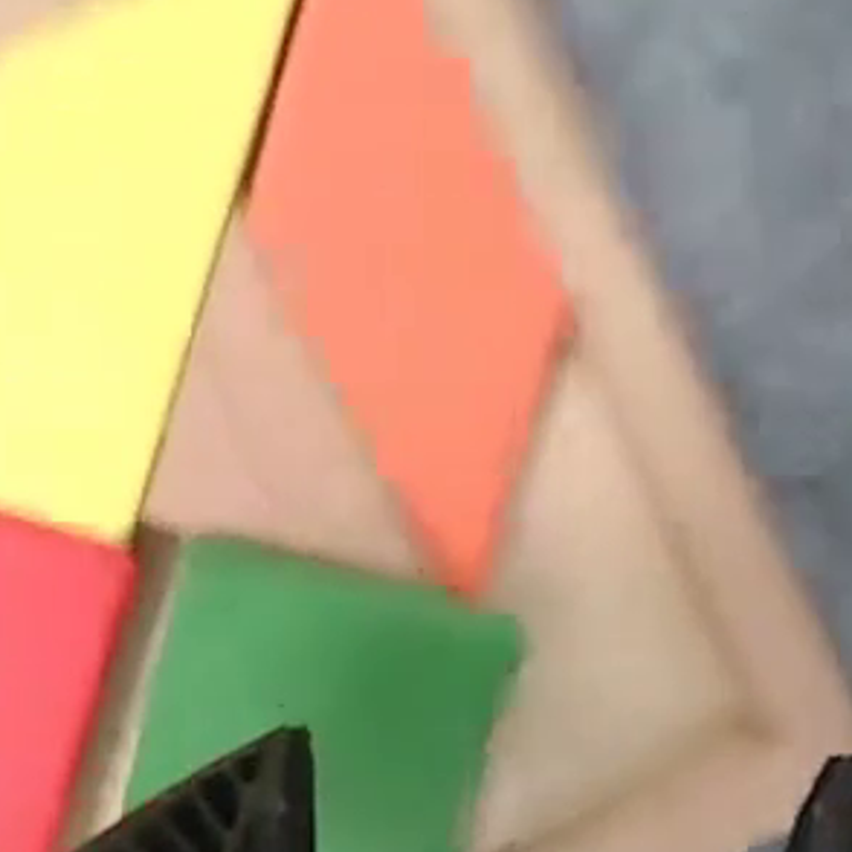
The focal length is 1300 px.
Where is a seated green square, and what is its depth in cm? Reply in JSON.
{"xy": [320, 699], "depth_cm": 14.2}
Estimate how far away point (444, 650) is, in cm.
14.2
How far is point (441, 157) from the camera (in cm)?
14.0
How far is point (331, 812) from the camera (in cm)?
14.5
